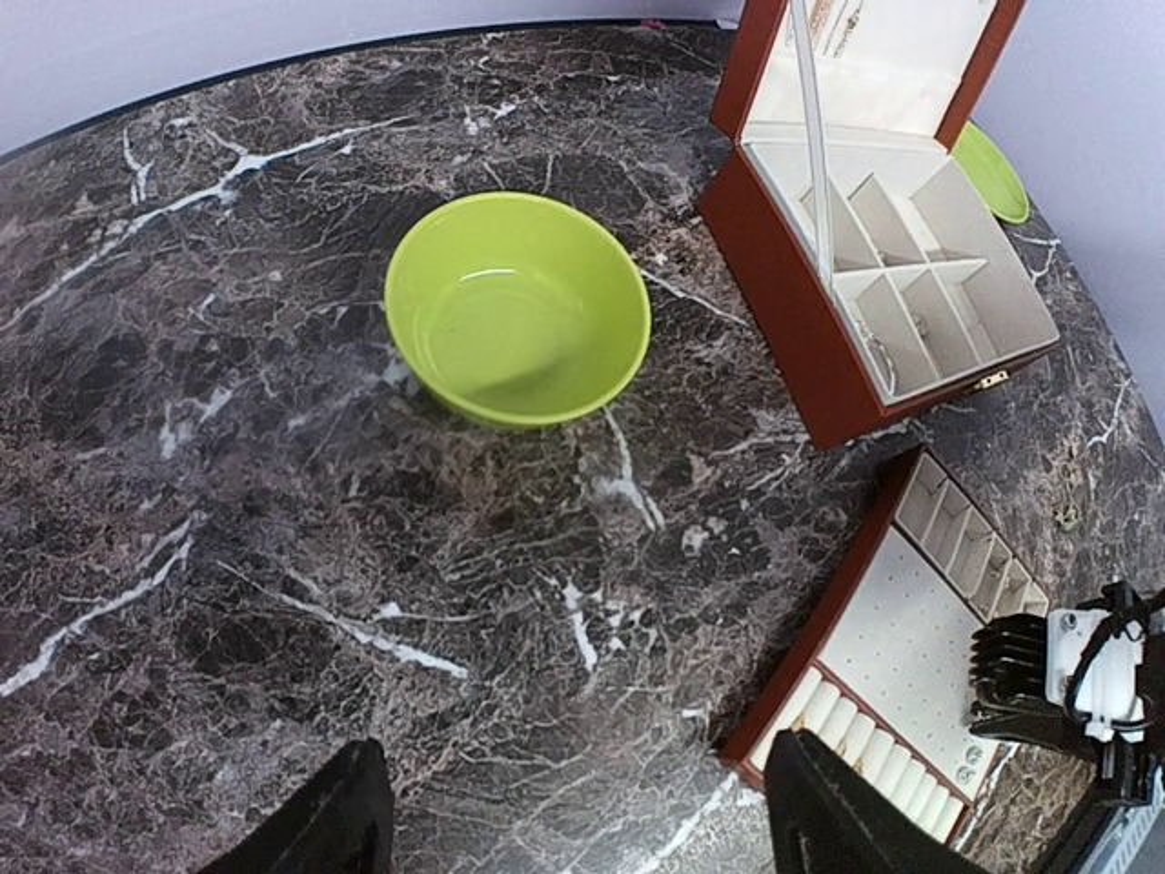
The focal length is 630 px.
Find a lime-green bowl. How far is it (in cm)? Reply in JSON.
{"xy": [516, 304], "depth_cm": 29.9}
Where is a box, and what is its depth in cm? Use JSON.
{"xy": [929, 310], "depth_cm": 37.0}
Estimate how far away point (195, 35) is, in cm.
29.8
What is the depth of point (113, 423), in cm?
23.8
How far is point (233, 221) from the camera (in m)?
0.288
